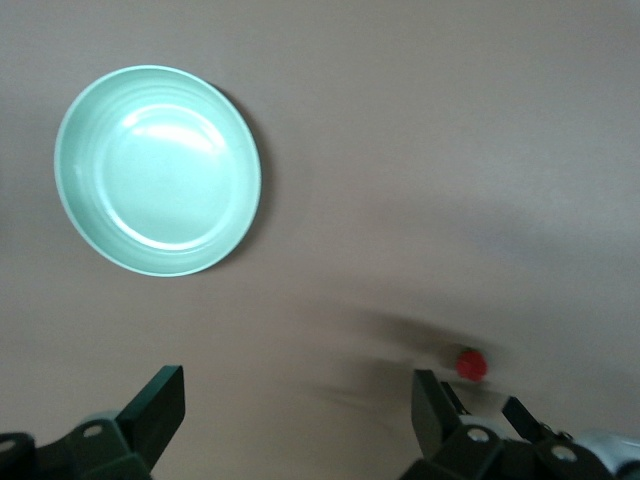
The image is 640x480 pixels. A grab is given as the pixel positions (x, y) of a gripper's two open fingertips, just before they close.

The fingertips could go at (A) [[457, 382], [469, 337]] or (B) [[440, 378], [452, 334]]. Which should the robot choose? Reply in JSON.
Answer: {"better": "A", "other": "misses"}

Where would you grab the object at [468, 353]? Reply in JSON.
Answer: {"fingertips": [[469, 385], [476, 335]]}

